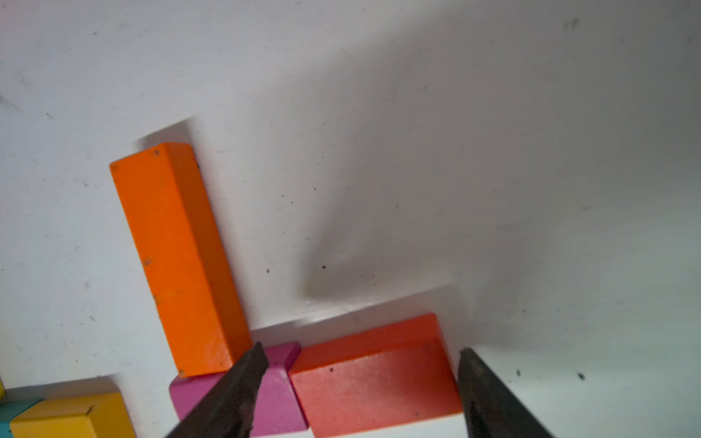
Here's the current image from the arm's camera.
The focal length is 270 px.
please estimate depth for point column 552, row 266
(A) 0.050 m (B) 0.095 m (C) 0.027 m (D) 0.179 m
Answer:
(B) 0.095 m
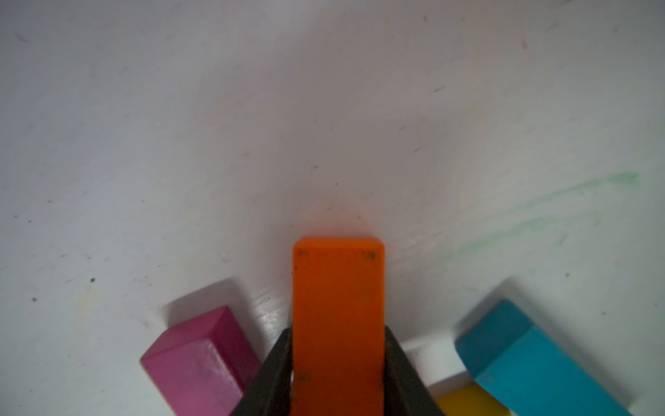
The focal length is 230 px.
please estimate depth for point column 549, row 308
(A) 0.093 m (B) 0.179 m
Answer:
(A) 0.093 m
